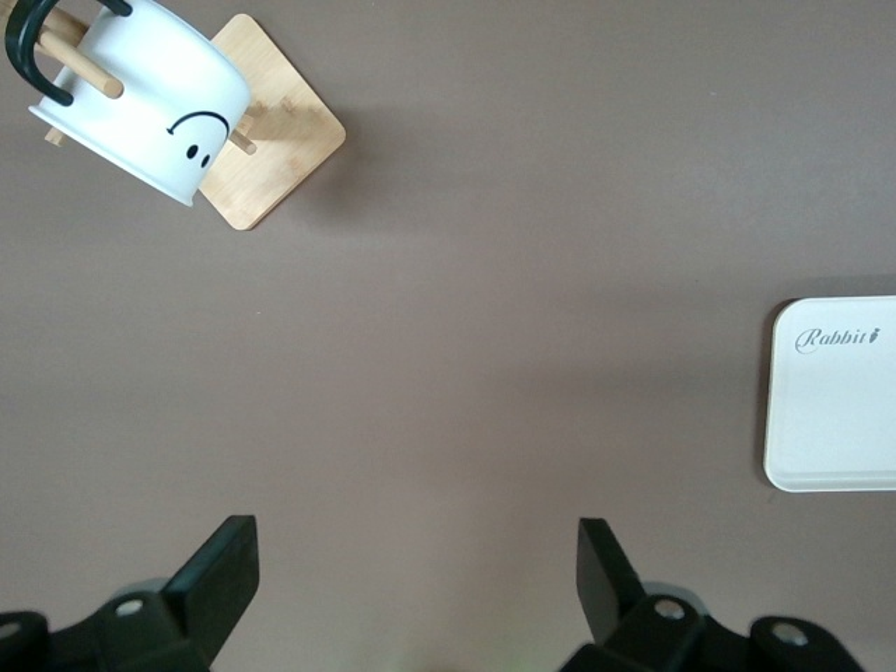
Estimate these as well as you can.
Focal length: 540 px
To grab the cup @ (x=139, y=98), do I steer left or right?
Left

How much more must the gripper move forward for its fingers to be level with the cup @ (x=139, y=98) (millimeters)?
146 mm

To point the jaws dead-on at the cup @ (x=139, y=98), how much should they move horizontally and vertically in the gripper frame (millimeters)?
161 mm to the left, then 183 mm up

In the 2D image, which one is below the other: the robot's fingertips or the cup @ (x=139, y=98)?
The robot's fingertips

